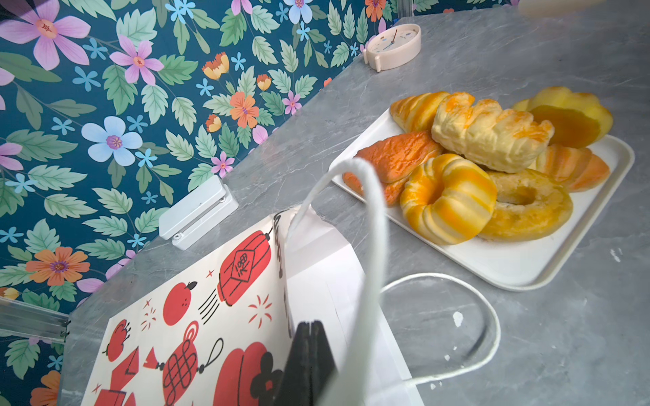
The additional distance from the camera to pixel [485, 230], beyond pixel [537, 393], is 56 mm.
From the lens, pixel [535, 146] is about 217 mm away.
Comparing pixel [99, 313] with pixel [461, 176], the object at greater depth is pixel [99, 313].
The distance from the camera to pixel [474, 65] is 437 mm.
Looking through the camera, pixel [249, 21] is about 499 mm away.
